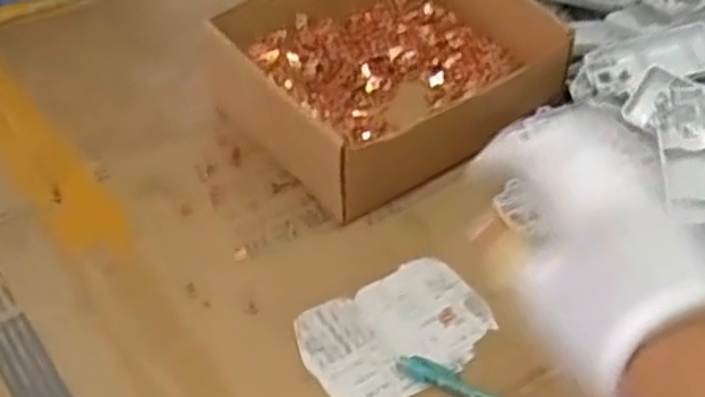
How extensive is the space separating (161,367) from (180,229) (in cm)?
11.0

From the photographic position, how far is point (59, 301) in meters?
0.545

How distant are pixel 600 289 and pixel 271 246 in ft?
0.878

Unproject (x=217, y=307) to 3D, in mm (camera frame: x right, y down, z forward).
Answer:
(-83, 68, 545)

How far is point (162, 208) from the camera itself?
1.975 ft

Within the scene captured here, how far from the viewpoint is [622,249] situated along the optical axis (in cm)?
37.0

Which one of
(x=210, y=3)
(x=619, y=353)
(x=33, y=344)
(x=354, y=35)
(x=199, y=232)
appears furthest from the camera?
(x=210, y=3)

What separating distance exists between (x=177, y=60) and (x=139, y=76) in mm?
35

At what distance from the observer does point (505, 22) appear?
0.677 m

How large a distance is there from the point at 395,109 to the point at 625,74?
166 mm

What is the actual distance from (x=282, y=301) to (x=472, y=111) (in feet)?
0.667

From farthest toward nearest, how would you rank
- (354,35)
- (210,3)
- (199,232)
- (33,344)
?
(210,3) > (354,35) > (199,232) > (33,344)

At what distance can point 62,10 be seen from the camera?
0.766 m

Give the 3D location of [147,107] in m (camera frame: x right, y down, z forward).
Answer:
(-0.155, -0.068, 0.680)

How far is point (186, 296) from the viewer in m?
0.552

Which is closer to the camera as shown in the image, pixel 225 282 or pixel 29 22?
pixel 225 282

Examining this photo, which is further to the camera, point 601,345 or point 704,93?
point 704,93

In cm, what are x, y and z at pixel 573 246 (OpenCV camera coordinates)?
(9.5, 2.1, 37.7)

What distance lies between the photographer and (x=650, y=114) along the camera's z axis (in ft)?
1.901

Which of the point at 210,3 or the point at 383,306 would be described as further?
the point at 210,3

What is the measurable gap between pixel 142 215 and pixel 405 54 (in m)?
0.241

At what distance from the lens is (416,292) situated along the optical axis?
554 mm

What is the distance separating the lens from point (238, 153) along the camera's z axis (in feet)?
2.112
